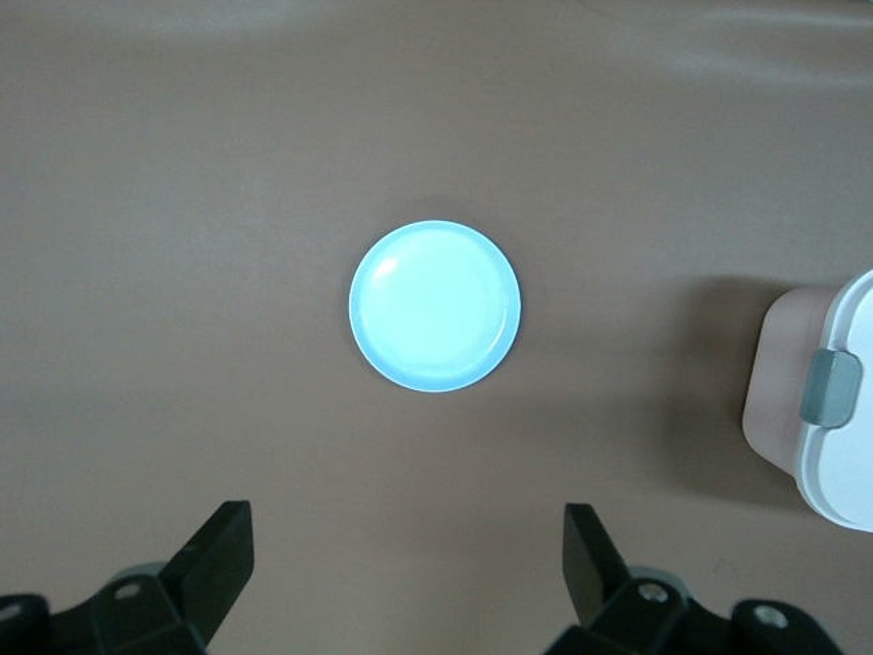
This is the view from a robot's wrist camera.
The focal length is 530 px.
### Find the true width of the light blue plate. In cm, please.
18.6 cm

